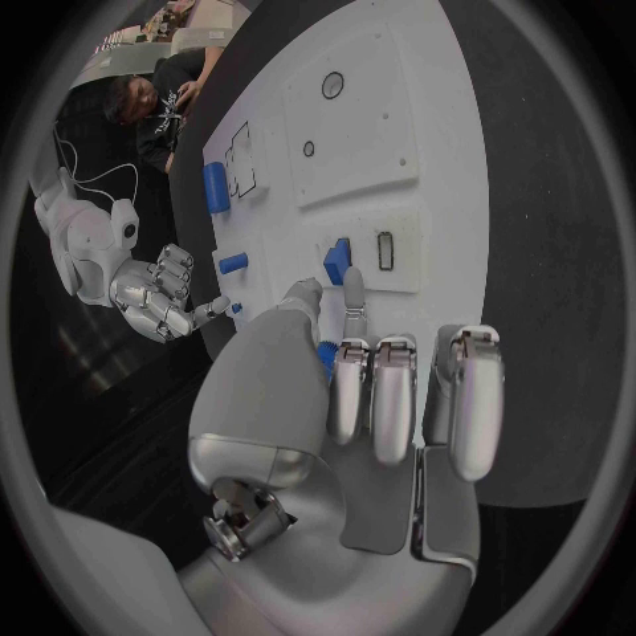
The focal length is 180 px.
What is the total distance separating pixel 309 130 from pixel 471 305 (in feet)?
0.59

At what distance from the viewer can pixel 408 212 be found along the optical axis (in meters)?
0.11

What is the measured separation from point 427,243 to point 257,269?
19.1 centimetres

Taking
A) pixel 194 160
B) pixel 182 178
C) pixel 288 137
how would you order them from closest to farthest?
1. pixel 288 137
2. pixel 194 160
3. pixel 182 178

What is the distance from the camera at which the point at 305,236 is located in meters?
0.17

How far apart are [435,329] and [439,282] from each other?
1.23 inches

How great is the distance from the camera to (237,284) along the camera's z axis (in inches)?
10.08

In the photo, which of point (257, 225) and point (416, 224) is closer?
point (416, 224)

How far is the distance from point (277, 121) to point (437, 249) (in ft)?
0.62

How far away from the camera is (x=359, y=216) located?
13.0 cm

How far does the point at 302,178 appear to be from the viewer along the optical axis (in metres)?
0.15

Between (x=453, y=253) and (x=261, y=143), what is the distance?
8.32 inches

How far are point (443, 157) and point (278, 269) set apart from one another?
0.19 metres

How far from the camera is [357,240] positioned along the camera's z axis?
138mm

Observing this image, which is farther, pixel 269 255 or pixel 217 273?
pixel 217 273

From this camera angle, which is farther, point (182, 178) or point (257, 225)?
point (182, 178)

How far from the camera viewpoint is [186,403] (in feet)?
2.74

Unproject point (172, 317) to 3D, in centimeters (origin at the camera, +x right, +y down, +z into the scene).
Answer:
(-17.1, -0.2, 16.8)

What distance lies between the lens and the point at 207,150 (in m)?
0.23

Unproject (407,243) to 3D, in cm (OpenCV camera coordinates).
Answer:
(6.4, -4.4, 11.6)

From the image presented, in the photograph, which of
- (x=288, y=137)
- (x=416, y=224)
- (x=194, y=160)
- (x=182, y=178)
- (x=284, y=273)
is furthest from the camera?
(x=182, y=178)

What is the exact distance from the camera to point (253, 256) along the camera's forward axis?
21.5 centimetres

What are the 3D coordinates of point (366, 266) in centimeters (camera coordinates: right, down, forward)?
(3.8, -3.4, 14.1)
